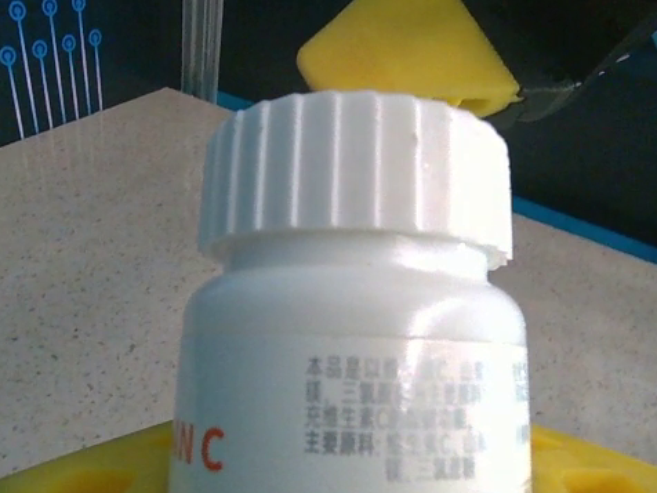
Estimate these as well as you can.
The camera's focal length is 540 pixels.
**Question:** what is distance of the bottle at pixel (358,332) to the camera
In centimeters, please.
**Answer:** about 5.2 centimeters

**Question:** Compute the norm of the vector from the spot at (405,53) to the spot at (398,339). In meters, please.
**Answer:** about 0.119 meters

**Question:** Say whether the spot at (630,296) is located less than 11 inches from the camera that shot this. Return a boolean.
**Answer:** false

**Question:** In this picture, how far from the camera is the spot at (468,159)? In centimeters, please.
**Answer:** about 6.0 centimeters

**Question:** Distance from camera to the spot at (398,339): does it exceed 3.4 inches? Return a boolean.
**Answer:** false

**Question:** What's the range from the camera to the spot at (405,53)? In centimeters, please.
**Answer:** about 15.1 centimeters

